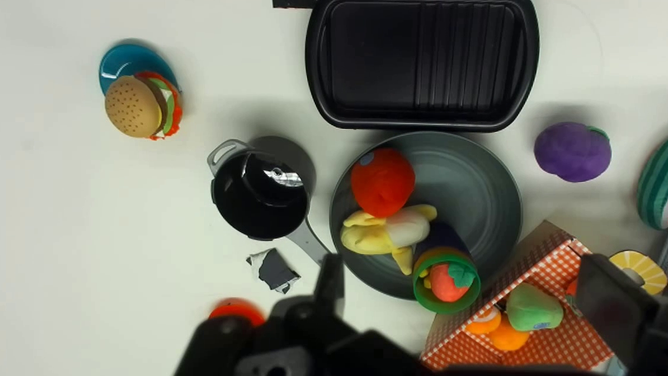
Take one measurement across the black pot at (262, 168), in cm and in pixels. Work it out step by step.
Physical size ≈ 11.7 cm
Edges: (219, 211), (310, 195)
Size in pixels = √((310 - 219)² + (211 - 195)²) = 92 px
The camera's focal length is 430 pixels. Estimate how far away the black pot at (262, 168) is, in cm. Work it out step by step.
Depth = focal length · physical size / size in pixels = 430 · 11.7 / 92 = 54.7 cm
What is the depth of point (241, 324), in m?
0.109
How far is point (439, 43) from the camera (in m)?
0.491
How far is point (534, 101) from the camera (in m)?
0.518
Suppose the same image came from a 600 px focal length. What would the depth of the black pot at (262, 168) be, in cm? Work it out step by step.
Depth = focal length · physical size / size in pixels = 600 · 11.7 / 92 = 76.3 cm
